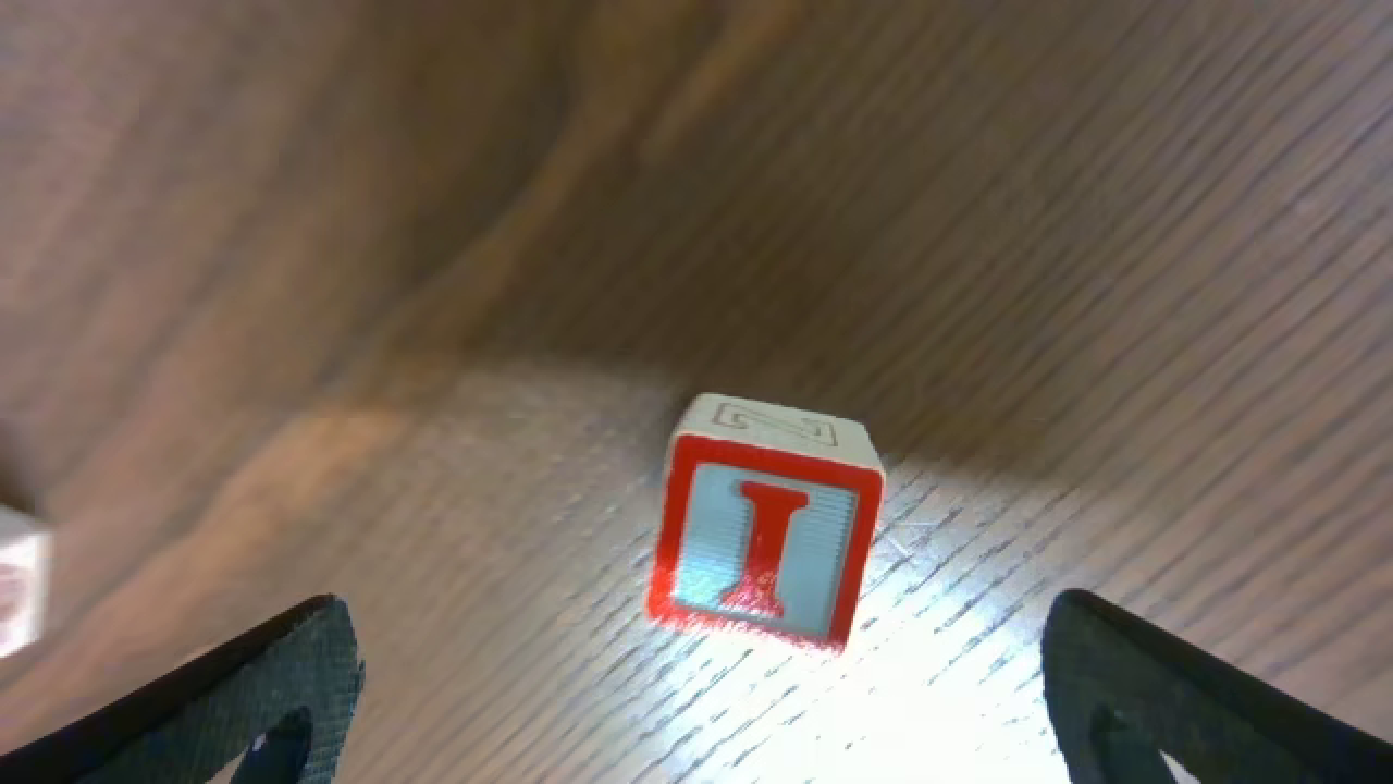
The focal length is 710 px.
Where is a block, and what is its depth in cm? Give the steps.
Pixel: (775, 475)
Endpoints: (665, 506), (872, 535)
Apparent size = sqrt((872 - 665)^2 + (535 - 506)^2) = 209 px
Real size: about 2.8 cm
Distance from the camera = focal length * real size / apparent size = 710 * 2.8 / 209 = 9.5 cm
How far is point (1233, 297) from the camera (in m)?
0.112
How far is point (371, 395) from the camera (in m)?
0.134
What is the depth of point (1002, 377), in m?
0.119
